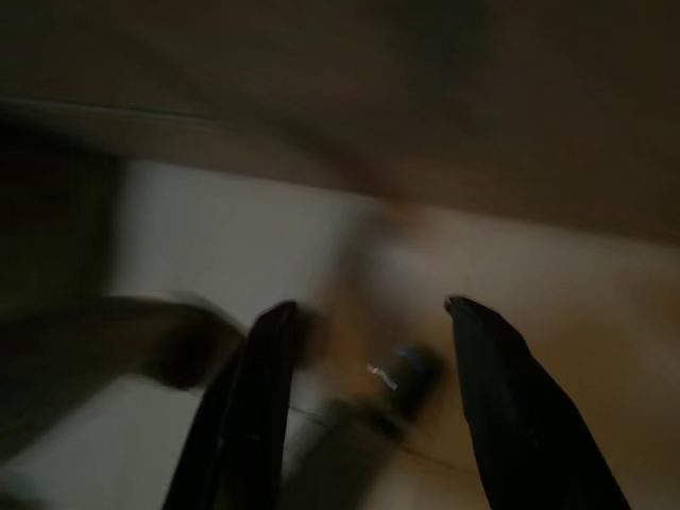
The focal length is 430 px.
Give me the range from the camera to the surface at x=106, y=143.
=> 88.2 cm
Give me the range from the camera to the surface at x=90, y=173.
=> 90.0 cm
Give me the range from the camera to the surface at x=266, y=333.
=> 9.0 cm
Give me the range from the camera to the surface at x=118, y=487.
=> 84.0 cm
